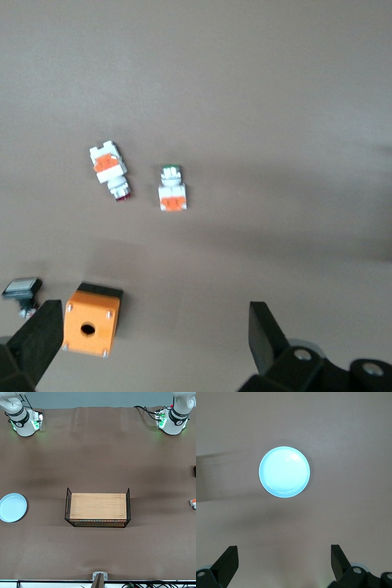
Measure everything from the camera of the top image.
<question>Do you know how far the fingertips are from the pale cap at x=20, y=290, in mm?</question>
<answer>404 millimeters</answer>
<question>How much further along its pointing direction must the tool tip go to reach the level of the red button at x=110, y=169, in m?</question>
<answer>0.284 meters</answer>
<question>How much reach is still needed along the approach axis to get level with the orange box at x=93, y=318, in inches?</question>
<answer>10.9 inches</answer>
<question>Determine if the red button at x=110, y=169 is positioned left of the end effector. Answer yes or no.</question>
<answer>Yes</answer>
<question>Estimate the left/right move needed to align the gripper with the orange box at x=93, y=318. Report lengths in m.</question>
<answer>Left: 0.108 meters</answer>
